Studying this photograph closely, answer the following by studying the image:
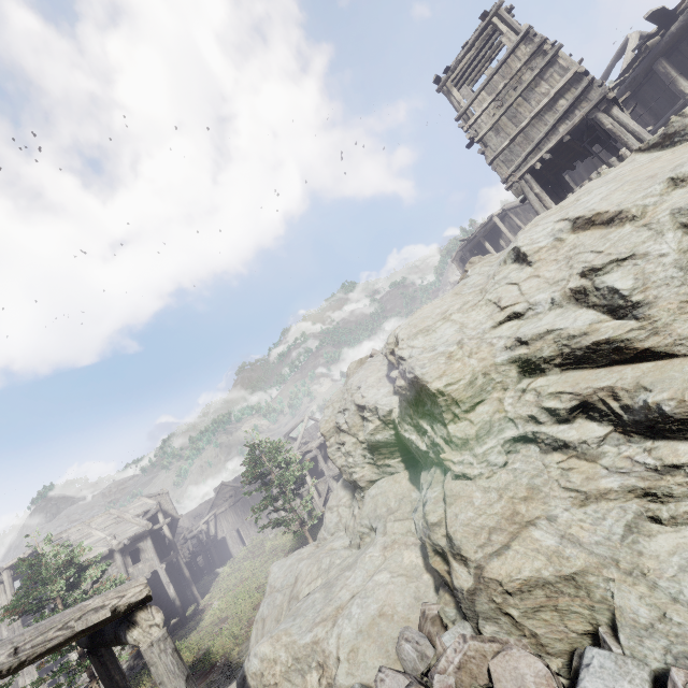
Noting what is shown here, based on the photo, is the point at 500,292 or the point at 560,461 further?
the point at 500,292

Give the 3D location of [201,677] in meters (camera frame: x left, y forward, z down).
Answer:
(5.67, 13.69, 13.28)

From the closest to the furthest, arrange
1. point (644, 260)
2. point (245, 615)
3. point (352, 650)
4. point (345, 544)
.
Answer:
point (644, 260), point (352, 650), point (345, 544), point (245, 615)

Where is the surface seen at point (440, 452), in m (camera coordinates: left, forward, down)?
(-1.85, 6.60, 2.07)

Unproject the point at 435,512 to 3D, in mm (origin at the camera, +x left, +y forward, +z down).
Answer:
(-1625, 6082, 2974)

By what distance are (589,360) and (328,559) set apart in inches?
394

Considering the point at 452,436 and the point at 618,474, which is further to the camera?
the point at 452,436

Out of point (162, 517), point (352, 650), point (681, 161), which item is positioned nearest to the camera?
point (681, 161)

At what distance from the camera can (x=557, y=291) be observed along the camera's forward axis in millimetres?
5746

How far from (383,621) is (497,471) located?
4.13m

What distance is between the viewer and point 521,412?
5707mm

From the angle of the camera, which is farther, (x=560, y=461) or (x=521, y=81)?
(x=521, y=81)

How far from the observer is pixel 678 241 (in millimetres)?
4793

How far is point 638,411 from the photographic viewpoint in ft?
14.8

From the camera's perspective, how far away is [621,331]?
4816mm

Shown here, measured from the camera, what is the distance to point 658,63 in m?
13.8

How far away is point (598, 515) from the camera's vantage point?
465 cm

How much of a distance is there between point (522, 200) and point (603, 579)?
15.0 metres

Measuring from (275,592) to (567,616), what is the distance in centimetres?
1153

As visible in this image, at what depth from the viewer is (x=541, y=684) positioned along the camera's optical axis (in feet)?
13.1

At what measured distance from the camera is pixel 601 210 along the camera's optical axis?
571cm

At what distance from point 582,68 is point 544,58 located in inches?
54.9

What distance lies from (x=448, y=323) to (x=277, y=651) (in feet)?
25.9
